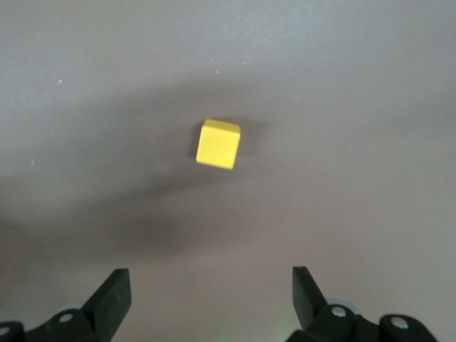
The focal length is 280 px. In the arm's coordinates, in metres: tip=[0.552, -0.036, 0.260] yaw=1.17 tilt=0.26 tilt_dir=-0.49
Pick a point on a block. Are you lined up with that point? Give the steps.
Block: at (219, 144)
Where the gripper would land: (224, 154)
Error right in the picture ≈ -0.006 m
Error up in the picture ≈ 0.014 m
Picture right, in the arm's axes = (cos(yaw), sin(yaw)) = (cos(1.17), sin(1.17)) = (0.390, 0.921)
Picture up, in the arm's axes = (-sin(yaw), cos(yaw)) = (-0.921, 0.390)
Move = error right × picture right + error up × picture up = -0.006 × (0.390, 0.921) + 0.014 × (-0.921, 0.390) = (-0.015, 0.000) m
New position = tip + move = (0.552, -0.036) + (-0.015, 0.000) = (0.537, -0.036) m
Length of the move = √((-0.015)² + 0.000²) = 0.015 m
Lined up (within 0.02 m)? 0.015 < 0.02, so yes
